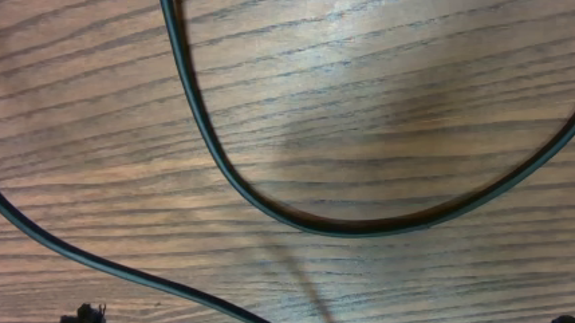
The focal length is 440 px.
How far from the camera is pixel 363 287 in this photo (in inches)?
7.57

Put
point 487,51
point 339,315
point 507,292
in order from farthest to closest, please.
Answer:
point 339,315 > point 507,292 > point 487,51

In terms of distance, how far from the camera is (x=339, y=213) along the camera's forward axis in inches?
7.32

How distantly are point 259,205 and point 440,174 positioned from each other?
0.255ft

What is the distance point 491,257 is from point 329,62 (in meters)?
0.11

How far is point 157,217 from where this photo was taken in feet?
0.68

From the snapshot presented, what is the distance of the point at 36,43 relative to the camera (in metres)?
0.20

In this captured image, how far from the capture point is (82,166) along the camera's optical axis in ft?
0.69

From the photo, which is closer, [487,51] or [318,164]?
[487,51]

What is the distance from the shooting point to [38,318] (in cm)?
23.9

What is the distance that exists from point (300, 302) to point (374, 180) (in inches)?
2.72

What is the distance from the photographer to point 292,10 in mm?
170

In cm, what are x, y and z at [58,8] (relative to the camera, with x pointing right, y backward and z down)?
(-9.3, -19.2, -6.3)

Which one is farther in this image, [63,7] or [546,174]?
[63,7]

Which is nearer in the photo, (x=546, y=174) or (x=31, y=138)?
(x=546, y=174)

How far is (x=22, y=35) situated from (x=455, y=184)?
192mm

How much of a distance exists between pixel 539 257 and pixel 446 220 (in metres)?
0.04

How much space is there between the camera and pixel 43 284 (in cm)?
23.2

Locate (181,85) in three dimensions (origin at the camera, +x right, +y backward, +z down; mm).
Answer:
(-43, -188, -32)

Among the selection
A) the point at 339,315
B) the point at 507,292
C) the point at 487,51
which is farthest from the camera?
the point at 339,315

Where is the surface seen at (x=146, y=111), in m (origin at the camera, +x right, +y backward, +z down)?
(-0.059, -0.195, -0.021)

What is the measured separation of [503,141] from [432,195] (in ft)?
0.12

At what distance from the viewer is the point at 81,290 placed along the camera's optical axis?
22.8 cm
